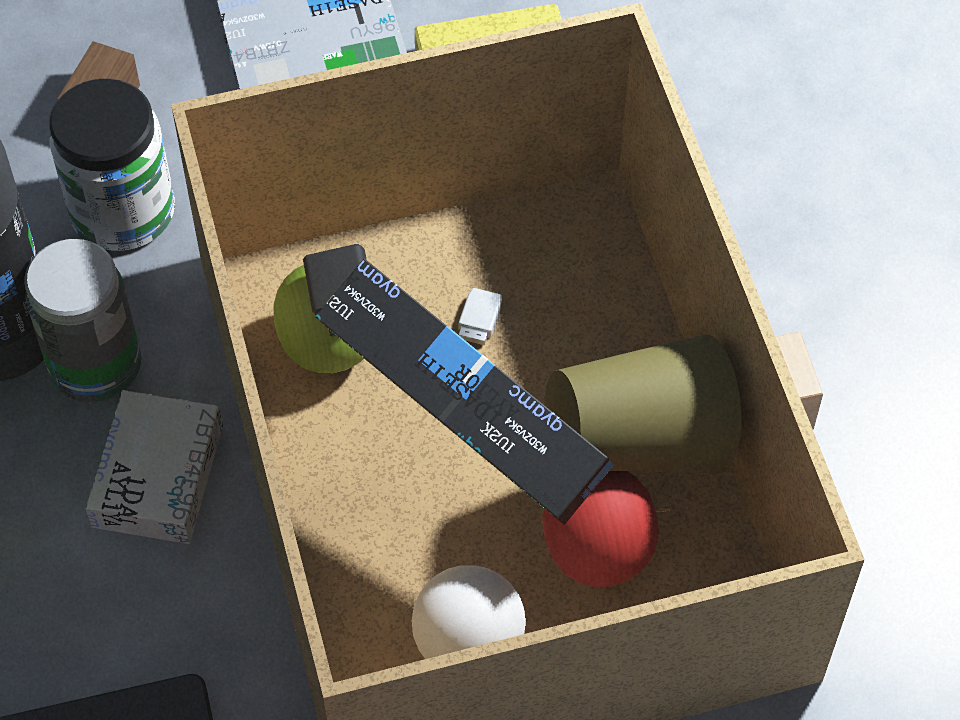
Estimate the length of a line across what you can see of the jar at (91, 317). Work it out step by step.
Real span ≈ 5.9 cm
Edges: (35, 332), (129, 308)
Span in pixels = √((129 - 35)² + (332 - 308)²) = 97 px
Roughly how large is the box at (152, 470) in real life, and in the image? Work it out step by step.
Real span ≈ 9.0 cm
Edges: (135, 534), (173, 398)
Span in pixels = √((173 - 135)² + (534 - 398)²) = 141 px
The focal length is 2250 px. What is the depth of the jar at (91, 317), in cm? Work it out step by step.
Depth = focal length × real span / span in pixels = 2250 × 5.9 / 97 = 136.9 cm
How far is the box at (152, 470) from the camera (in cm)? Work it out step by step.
Depth = focal length × real span / span in pixels = 2250 × 9.0 / 141 = 143.6 cm
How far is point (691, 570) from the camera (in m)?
1.392
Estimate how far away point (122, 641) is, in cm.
137.0
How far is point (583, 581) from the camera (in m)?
1.352
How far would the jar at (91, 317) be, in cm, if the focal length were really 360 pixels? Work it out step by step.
Depth = focal length × real span / span in pixels = 360 × 5.9 / 97 = 21.9 cm
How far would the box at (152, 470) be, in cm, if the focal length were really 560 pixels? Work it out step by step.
Depth = focal length × real span / span in pixels = 560 × 9.0 / 141 = 35.7 cm
